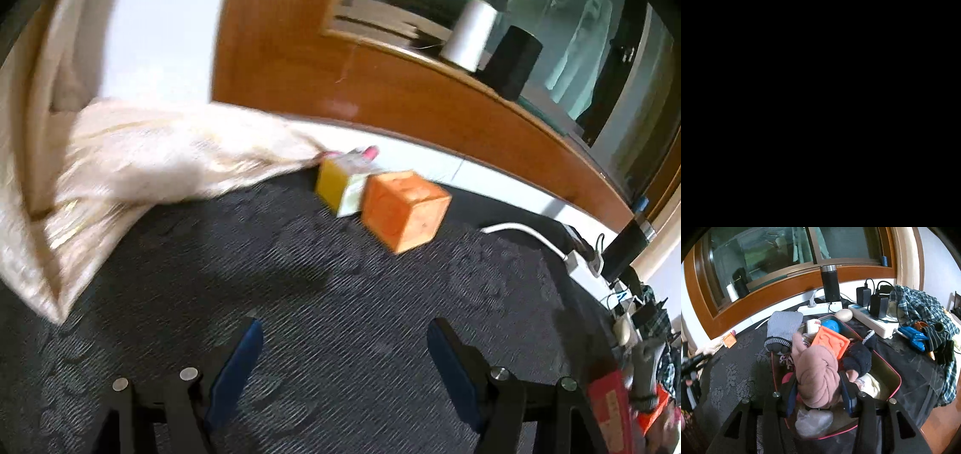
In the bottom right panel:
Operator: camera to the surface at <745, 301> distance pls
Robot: 0.425 m
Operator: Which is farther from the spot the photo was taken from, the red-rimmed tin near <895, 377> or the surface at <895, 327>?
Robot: the surface at <895, 327>
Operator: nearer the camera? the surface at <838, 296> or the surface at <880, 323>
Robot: the surface at <880, 323>
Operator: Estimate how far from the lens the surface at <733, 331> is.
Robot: 0.461 m
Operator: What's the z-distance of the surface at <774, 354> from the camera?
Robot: 0.228 m
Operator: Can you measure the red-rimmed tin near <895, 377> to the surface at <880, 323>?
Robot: 0.178 m
